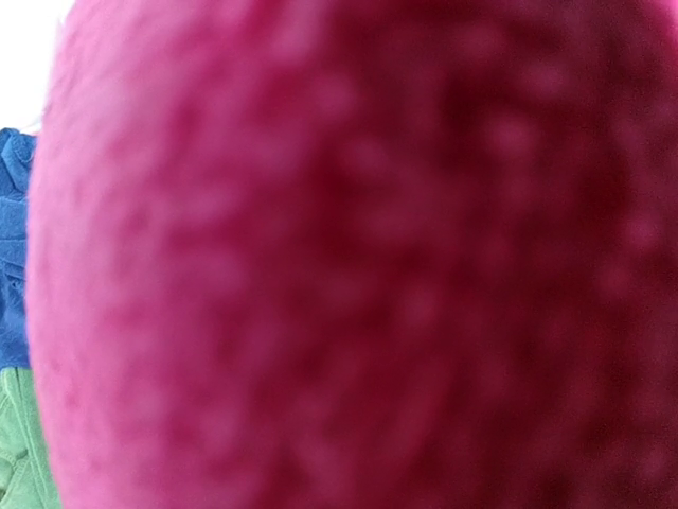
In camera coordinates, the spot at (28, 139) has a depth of 27.0 centimeters.
